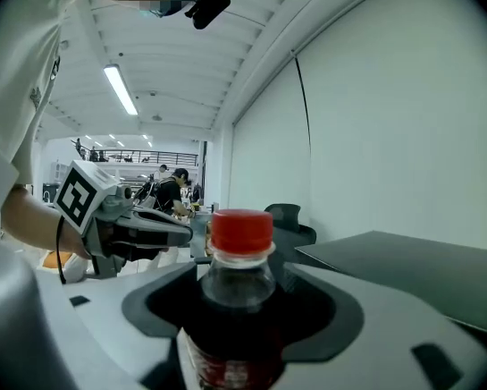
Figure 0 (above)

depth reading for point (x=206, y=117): 2.90 m
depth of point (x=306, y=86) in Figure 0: 0.93 m
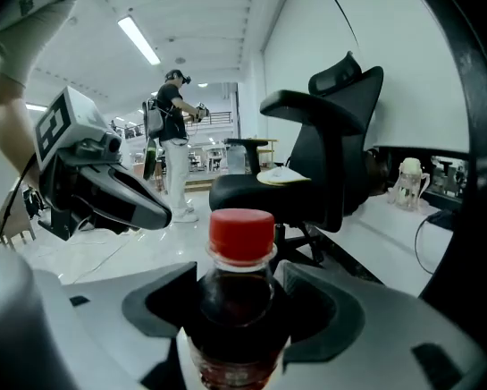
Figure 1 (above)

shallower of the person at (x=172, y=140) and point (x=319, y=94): Point (x=319, y=94)
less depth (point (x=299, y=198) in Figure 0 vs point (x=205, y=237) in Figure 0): Point (x=299, y=198) in Figure 0
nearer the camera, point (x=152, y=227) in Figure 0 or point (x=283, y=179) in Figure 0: Point (x=152, y=227) in Figure 0
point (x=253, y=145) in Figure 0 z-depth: 1.81 m
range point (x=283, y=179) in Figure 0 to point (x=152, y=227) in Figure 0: 1.19 m
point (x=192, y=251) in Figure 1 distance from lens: 0.84 m
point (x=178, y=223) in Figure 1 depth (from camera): 1.30 m
